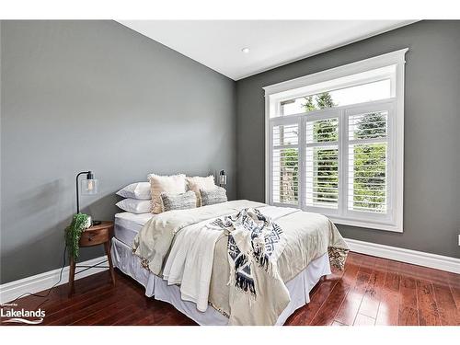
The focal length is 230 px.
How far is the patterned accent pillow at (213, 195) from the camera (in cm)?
297.7
